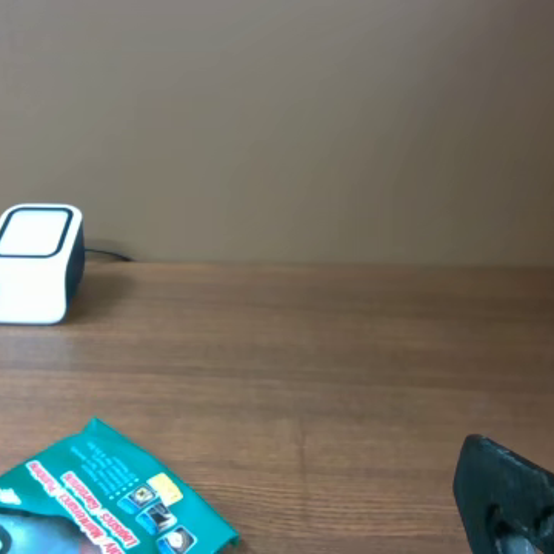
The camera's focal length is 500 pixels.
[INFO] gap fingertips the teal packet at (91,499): 221 millimetres
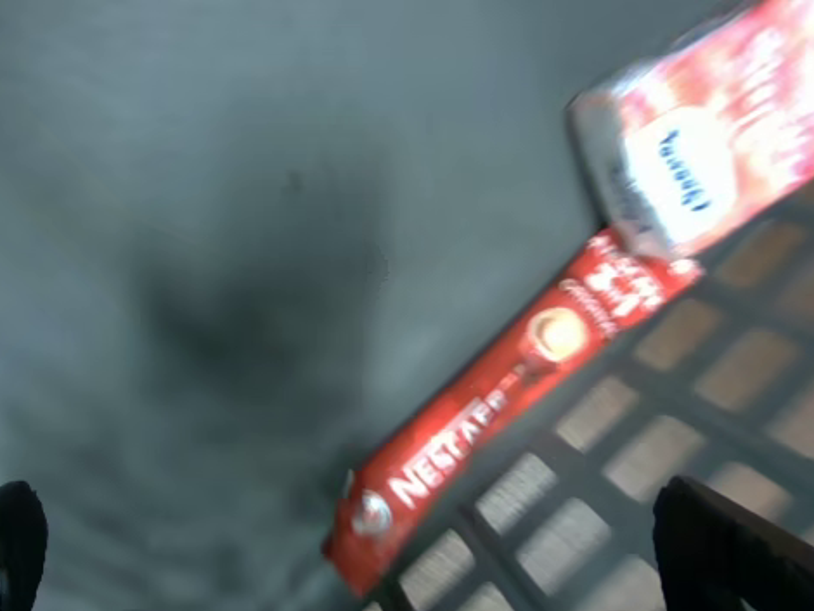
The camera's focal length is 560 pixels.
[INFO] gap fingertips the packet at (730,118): 148 millimetres
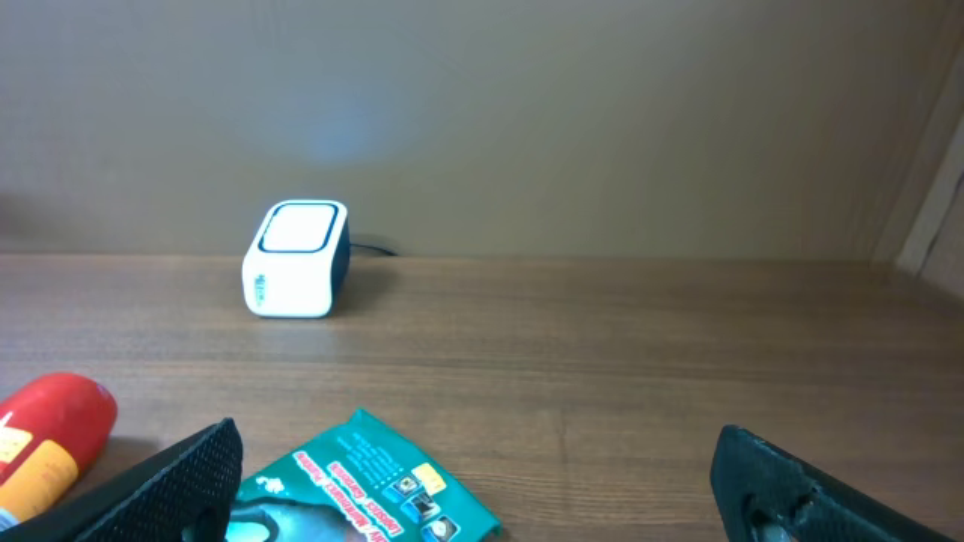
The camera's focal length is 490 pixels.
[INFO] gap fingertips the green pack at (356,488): 217 millimetres
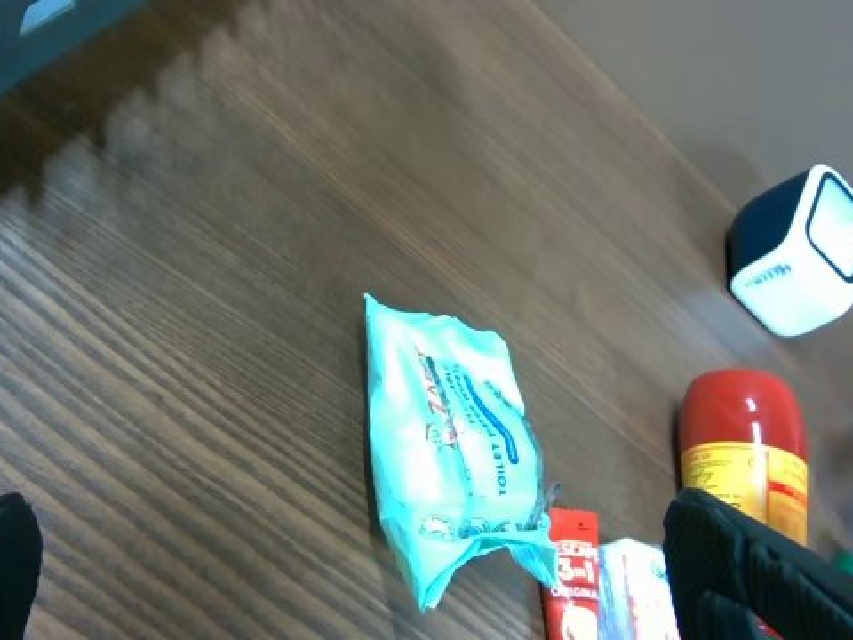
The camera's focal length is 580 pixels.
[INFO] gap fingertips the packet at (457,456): 119 millimetres
